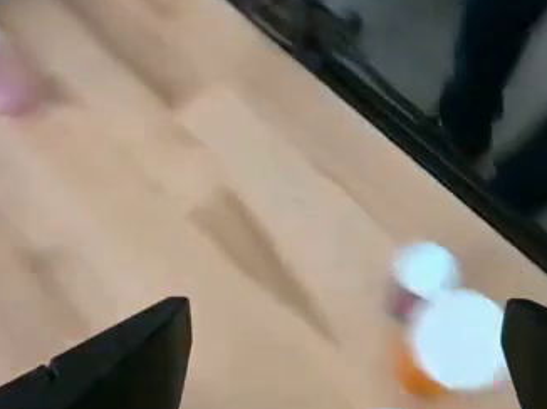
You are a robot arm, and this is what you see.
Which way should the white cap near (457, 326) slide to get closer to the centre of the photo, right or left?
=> Left.
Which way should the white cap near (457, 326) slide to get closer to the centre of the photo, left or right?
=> Left.
